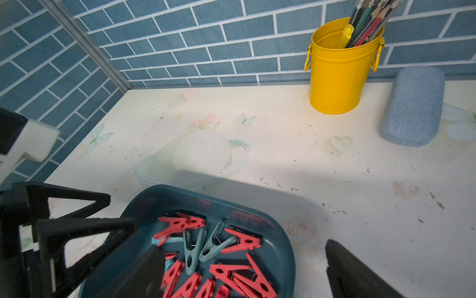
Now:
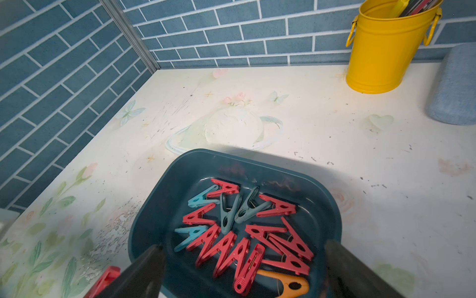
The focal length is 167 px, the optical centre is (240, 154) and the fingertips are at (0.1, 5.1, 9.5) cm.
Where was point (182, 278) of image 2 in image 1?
out of view
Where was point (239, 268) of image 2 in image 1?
out of view
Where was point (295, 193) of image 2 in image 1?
[258, 226]
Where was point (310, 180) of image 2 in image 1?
[268, 219]
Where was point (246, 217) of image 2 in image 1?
[211, 255]
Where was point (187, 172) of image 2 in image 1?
[150, 207]
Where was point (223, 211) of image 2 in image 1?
[187, 249]
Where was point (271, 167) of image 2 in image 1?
[233, 205]
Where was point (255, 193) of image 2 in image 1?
[221, 227]
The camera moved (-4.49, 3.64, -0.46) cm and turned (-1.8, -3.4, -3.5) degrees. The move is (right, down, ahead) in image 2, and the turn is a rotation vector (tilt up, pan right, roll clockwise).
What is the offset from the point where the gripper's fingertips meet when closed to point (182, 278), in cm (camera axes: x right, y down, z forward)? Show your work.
Match in image 1: out of view, so can't triangulate
Depth ≈ 22.0 cm
Right of the camera ≈ -7.7 cm
Down from the camera ≈ 15.2 cm
From the fingertips = (right, down, depth) - fingertips = (-7.7, 15.2, 22.0) - (0.1, 5.1, 9.5) = (-7.8, 10.1, 12.5) cm
Would closing now pinch that exact spot? no
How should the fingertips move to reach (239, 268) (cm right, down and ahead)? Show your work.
Match in image 1: out of view, so can't triangulate
Depth ≈ 21.5 cm
Right of the camera ≈ -0.1 cm
Down from the camera ≈ 13.6 cm
From the fingertips = (right, down, depth) - fingertips = (-0.1, 13.6, 21.5) - (0.1, 5.1, 9.5) = (-0.2, 8.5, 12.0) cm
Would closing now pinch that exact spot? no
